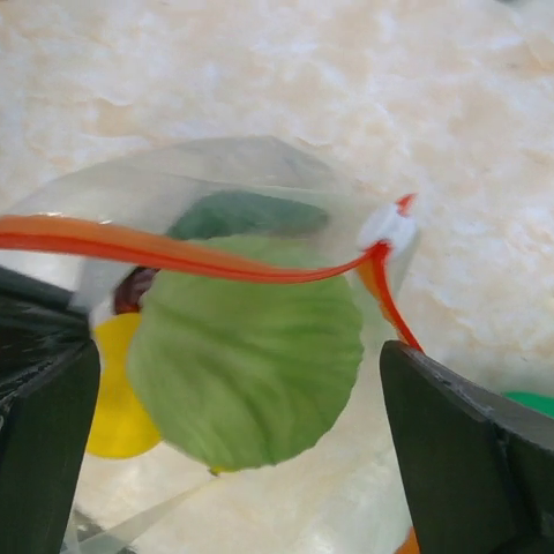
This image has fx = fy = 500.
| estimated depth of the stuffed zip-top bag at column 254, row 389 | 0.179 meters. |
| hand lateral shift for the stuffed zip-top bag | 0.004 meters right. |
